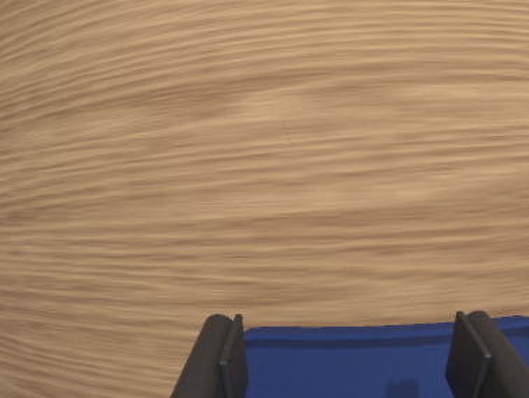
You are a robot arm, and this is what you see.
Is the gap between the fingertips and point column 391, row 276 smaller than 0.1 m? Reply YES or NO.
YES.
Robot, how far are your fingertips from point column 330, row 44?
About 123 mm straight-line.
